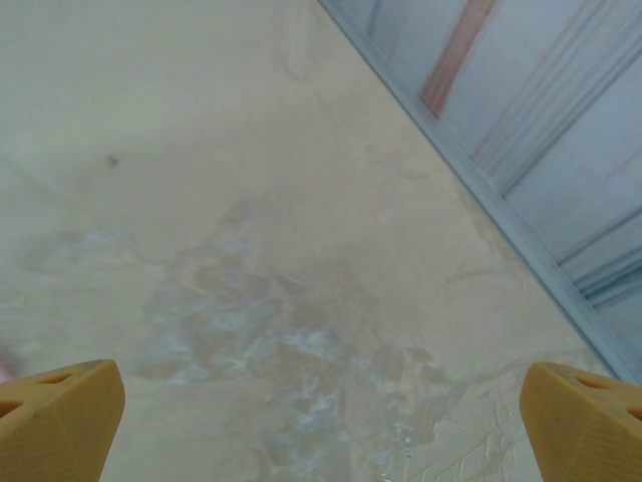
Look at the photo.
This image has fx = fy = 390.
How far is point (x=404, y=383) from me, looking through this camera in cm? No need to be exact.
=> 22 cm
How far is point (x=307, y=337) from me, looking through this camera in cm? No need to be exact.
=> 22 cm
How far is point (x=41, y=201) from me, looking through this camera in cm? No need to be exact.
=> 23 cm
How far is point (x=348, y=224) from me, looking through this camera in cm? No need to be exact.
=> 26 cm
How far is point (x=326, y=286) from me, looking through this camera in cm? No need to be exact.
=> 24 cm
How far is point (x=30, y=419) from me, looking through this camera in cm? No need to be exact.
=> 7 cm
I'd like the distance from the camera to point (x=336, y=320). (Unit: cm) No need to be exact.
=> 23 cm
